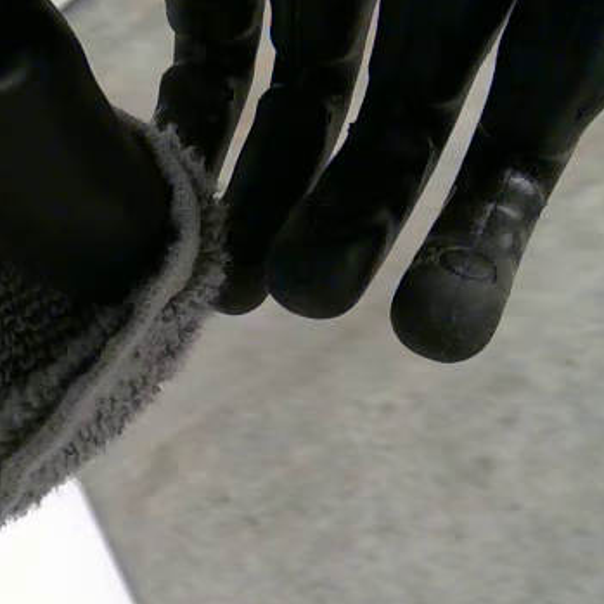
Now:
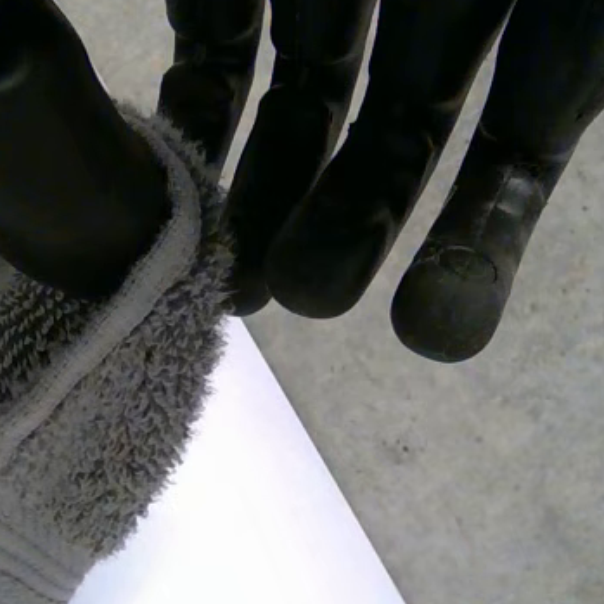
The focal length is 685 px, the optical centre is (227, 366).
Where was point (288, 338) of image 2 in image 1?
[124, 519]
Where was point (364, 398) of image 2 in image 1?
[185, 579]
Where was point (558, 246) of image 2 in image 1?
[340, 459]
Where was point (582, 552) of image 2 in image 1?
out of view
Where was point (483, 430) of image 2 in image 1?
out of view
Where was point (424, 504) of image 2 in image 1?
out of view
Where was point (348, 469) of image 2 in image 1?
out of view
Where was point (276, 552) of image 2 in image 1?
out of view
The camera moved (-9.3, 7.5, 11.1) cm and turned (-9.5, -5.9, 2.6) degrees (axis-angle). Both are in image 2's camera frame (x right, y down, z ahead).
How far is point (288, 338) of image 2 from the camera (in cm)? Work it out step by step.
Same point in image 1: (124, 519)
Lens distortion: small
Corrected for the turn = (124, 519) rotated by (9.5, 5.9, -2.6) degrees = (201, 405)
Parallax in x = 201 - 288 = -87 px
Pixels from centre = 201 - 227 = -26 px
Depth = (focal length * move right - pixels from centre * move ahead) / parallax = (685 * (-9.3) - (-26) * 11.1) / (-87) = (-6370.5 - (-288.6)) / (-87) = -6081.9 / (-87) = 69.9 cm
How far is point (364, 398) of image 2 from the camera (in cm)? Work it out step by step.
Same point in image 1: (185, 579)
Lens distortion: small
Corrected for the turn = (185, 579) rotated by (9.5, 5.9, -2.6) degrees = (263, 459)
Parallax in x = 263 - 364 = -101 px
Pixels from centre = 263 - 227 = 36 px
Depth = (focal length * move right - pixels from centre * move ahead) / parallax = (685 * (-9.3) - 36 * 11.1) / (-101) = (-6370.5 - 399.6) / (-101) = -6770.1 / (-101) = 67.0 cm
